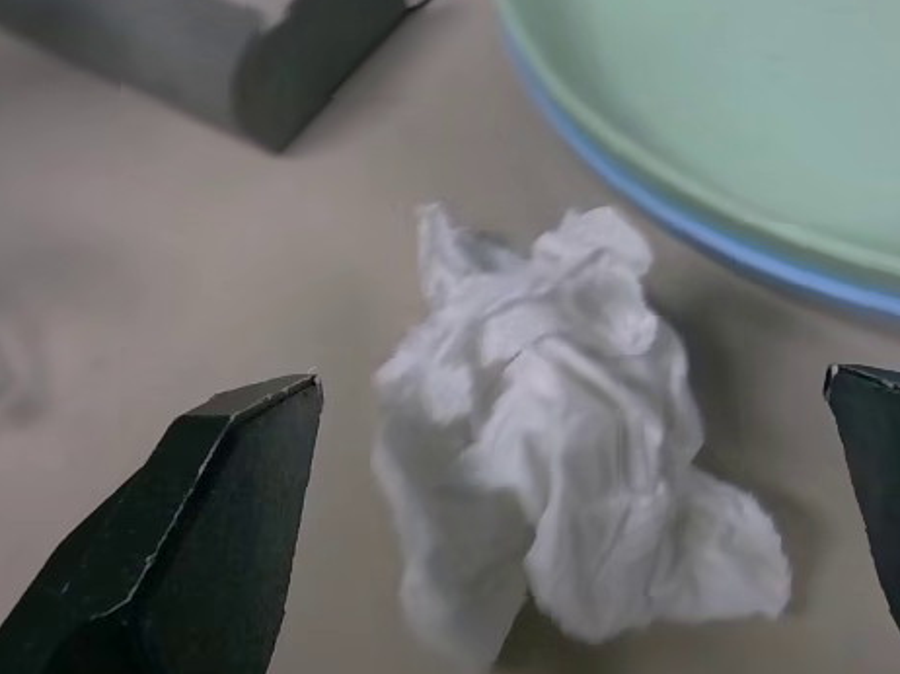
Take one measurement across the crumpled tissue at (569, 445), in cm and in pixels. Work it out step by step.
Real size ≈ 5.7 cm
Endpoints: (534, 242), (603, 641)
Size in the image = √((603 - 534)² + (641 - 242)²) = 405 px
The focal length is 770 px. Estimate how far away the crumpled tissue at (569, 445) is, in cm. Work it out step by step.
Depth = focal length × real size / size in the image = 770 × 5.7 / 405 = 10.8 cm
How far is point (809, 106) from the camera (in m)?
0.161
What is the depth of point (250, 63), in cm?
16.0
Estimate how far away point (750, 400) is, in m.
0.132
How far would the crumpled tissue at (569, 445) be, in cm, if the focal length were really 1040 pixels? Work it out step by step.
Depth = focal length × real size / size in the image = 1040 × 5.7 / 405 = 14.6 cm
